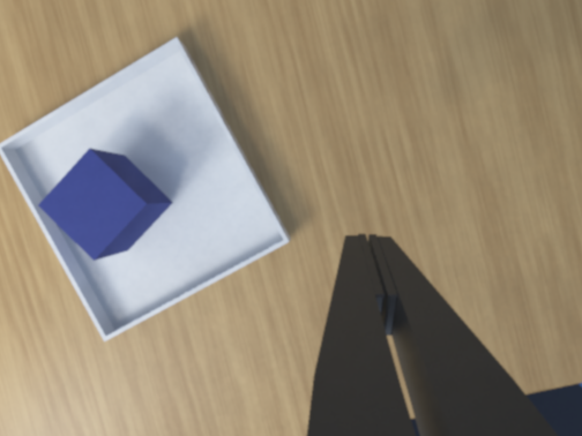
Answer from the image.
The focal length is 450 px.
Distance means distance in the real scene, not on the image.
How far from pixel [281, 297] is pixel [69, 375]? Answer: Approximately 13.0 cm.
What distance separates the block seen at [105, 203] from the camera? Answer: 20.6 cm.
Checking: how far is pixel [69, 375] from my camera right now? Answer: Its depth is about 25.4 cm.
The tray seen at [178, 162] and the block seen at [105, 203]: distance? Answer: roughly 4.9 cm
